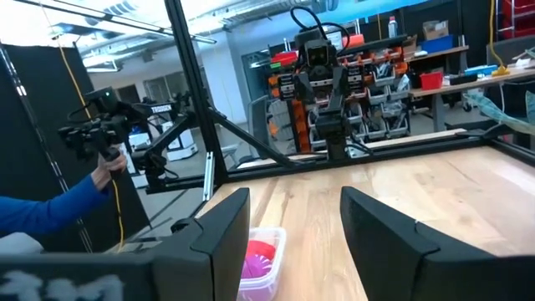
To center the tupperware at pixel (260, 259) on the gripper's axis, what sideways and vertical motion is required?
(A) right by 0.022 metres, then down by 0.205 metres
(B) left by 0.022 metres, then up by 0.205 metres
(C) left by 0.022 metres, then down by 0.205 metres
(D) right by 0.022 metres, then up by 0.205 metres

C

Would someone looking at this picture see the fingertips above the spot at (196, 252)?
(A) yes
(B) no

A

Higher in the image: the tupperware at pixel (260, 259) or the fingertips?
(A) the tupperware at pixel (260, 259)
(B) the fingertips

B

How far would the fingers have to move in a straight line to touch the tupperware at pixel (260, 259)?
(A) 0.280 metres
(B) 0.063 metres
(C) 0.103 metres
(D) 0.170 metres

A

